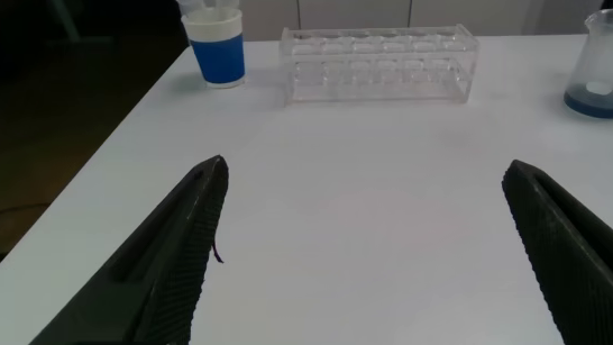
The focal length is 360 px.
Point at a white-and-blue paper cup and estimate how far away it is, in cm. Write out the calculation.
Position in the image: (214, 36)
Edge pixels: (193, 49), (243, 47)
Apparent span = √((243 − 193)² + (49 − 47)²) = 50 px
Real span ≈ 6.5 cm
Depth = focal length × real span / apparent span = 360 × 6.5 / 50 = 46.8 cm
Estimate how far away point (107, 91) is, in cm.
225.1
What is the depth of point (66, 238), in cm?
30.2
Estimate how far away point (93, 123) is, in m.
1.975
